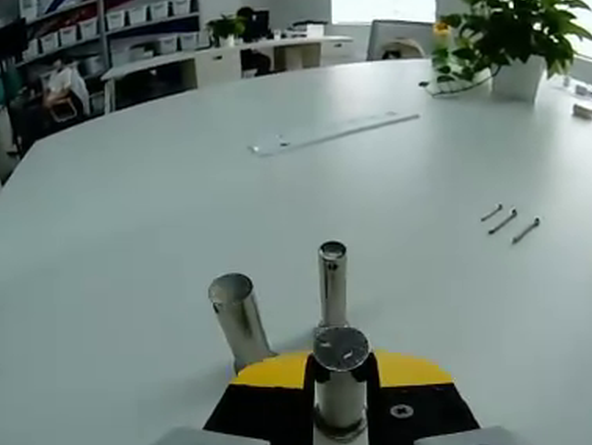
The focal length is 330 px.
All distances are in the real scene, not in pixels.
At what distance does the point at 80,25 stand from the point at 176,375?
5285 millimetres

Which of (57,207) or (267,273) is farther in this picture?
(57,207)

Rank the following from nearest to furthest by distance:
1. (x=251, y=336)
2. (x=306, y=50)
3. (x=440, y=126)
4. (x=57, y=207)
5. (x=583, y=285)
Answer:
(x=251, y=336) < (x=583, y=285) < (x=57, y=207) < (x=440, y=126) < (x=306, y=50)

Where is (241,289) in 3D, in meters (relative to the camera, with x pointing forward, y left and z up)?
(0.137, 0.023, -0.028)

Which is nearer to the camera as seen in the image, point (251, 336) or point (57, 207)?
point (251, 336)

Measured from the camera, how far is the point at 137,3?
376.1 centimetres

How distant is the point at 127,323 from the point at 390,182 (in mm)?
280

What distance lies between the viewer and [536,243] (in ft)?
0.762

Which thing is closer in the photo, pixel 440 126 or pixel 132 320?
pixel 132 320

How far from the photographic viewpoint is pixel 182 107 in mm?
710

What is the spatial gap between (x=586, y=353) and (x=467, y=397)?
0.094 meters

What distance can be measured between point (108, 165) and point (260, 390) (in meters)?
0.477

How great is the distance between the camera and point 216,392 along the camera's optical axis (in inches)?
6.34

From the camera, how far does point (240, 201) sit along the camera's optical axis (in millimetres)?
325

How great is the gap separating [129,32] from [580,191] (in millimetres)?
5300

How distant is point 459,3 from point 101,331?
3064 mm

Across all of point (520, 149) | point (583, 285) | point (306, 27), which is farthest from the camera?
point (306, 27)

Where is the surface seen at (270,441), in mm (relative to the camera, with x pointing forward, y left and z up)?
(63, 7, -49)

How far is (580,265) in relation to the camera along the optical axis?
20.0 centimetres

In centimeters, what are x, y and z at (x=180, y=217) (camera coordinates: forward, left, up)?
(31.1, 11.3, 0.5)

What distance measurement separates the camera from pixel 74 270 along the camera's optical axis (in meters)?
0.251

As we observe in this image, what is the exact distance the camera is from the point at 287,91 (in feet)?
2.392

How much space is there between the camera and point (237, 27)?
9.227ft
